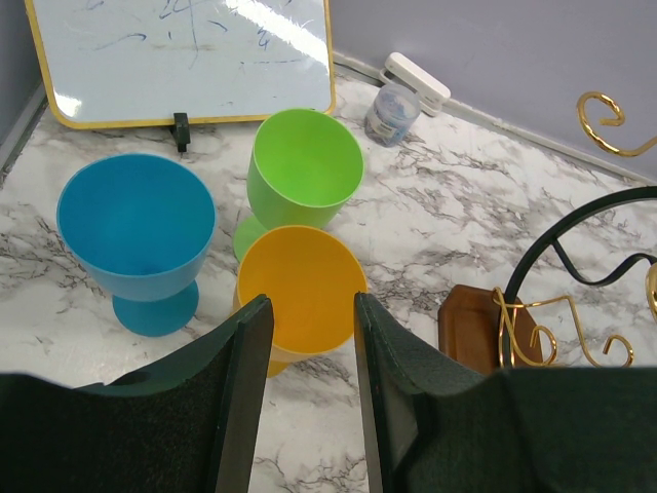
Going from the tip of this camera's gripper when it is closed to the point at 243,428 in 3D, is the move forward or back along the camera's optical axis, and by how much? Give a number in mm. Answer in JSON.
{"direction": "back", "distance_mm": 52}

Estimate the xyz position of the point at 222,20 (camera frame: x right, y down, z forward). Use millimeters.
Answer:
(-116, -244, 420)

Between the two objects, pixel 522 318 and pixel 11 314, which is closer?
pixel 11 314

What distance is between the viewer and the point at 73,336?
1.111 ft

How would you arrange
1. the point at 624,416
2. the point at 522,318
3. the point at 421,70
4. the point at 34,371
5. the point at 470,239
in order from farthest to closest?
the point at 421,70 > the point at 470,239 > the point at 522,318 > the point at 34,371 > the point at 624,416

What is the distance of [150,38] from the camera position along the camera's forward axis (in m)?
0.39

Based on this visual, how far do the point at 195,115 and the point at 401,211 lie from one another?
263 millimetres

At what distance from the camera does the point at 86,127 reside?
385 millimetres

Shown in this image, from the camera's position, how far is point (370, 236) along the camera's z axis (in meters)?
0.48

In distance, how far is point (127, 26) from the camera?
0.38m

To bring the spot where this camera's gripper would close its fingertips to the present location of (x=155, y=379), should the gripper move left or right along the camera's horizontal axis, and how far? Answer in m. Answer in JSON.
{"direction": "left", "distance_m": 0.025}

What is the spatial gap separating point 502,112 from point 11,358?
2.276 ft

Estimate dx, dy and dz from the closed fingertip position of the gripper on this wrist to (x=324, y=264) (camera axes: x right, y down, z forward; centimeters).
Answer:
(0.2, -1.0, 13.2)

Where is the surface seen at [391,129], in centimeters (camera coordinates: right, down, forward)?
(7.5, -15.4, 50.8)

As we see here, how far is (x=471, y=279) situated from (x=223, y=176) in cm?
32.2

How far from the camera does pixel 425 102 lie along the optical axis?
0.58 m

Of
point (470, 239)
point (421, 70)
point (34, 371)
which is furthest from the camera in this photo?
point (421, 70)

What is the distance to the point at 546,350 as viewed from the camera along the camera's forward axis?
0.50 metres

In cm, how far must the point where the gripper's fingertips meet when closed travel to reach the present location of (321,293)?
14.4

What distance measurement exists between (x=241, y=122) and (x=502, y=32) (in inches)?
14.32

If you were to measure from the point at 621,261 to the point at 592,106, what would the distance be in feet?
0.79

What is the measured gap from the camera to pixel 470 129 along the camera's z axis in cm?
61.1

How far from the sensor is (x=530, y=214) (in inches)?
22.89

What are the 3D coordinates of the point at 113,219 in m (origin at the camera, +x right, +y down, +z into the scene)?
(-0.150, -0.022, 0.274)

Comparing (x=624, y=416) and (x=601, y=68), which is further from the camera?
(x=601, y=68)

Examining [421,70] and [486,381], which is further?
[421,70]

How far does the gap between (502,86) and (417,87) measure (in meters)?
0.14
